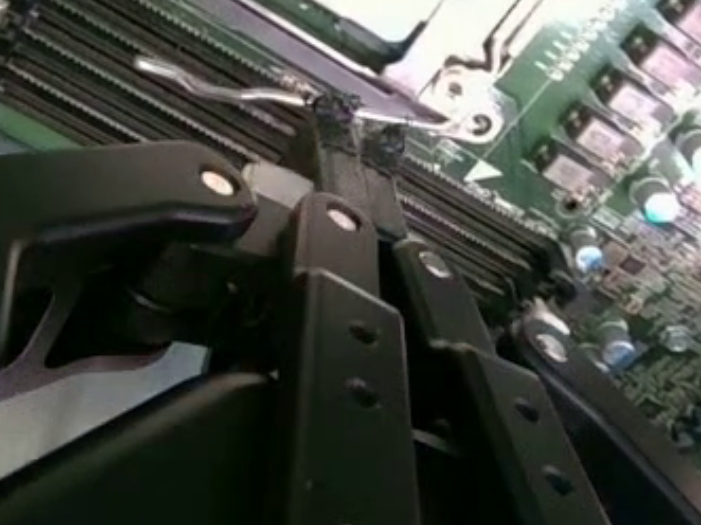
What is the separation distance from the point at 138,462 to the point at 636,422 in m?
0.07

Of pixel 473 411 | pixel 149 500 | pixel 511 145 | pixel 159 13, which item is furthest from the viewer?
pixel 511 145

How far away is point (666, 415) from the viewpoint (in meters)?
0.25

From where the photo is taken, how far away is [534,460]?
0.09 m

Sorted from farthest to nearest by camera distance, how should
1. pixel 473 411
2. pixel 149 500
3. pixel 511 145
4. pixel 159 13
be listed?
pixel 511 145 → pixel 159 13 → pixel 473 411 → pixel 149 500

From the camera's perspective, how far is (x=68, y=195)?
9.2 cm

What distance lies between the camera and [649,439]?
11.2cm

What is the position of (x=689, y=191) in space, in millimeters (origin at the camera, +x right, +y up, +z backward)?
(79, 17, -204)

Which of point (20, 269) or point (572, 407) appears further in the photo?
point (572, 407)

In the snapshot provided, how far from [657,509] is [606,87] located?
10.9 cm

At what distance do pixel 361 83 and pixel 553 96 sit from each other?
0.141ft

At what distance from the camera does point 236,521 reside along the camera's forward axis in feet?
0.23

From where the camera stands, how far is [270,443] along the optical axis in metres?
0.08

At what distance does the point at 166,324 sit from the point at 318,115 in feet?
0.21

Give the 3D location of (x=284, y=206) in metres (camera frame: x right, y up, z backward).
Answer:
(-0.010, 0.008, -0.126)

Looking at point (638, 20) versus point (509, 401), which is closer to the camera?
point (509, 401)

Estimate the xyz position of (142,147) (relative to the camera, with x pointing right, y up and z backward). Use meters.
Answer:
(-0.027, 0.015, -0.109)

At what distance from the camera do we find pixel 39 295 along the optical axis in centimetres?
9.0

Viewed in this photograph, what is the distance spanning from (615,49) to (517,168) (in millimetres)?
34

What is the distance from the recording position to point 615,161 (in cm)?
19.9

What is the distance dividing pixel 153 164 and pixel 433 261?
0.147ft

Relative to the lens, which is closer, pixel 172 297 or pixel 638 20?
pixel 172 297

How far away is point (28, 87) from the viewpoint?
18.2 centimetres
